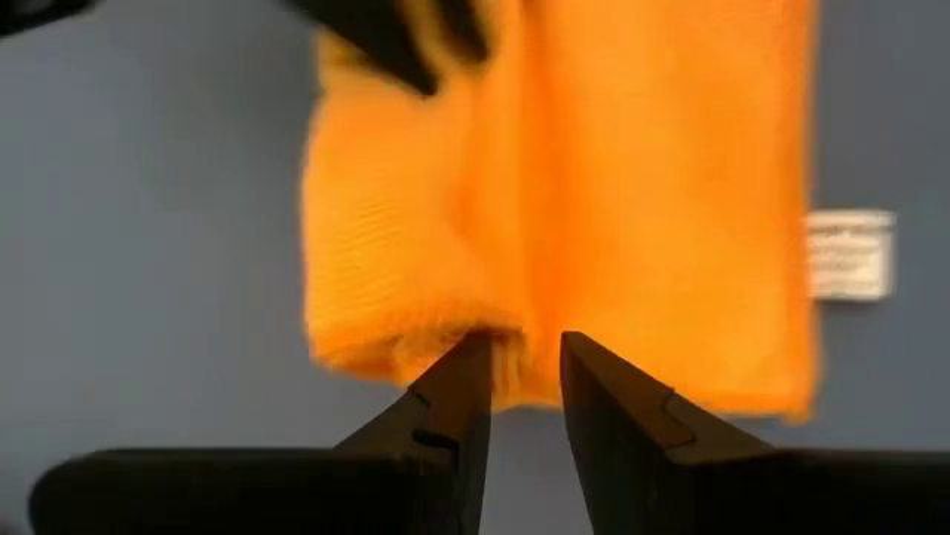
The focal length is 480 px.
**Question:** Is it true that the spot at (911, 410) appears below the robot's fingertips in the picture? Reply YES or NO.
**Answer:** YES

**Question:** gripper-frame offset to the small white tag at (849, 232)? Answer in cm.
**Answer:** Right by 8.8 cm, up by 2.1 cm, forward by 2.7 cm

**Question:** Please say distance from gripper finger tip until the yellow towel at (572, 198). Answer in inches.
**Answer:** 2.3 in

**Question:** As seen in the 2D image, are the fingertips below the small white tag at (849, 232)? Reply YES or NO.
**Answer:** YES

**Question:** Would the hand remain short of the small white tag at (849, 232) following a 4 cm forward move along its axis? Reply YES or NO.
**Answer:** NO

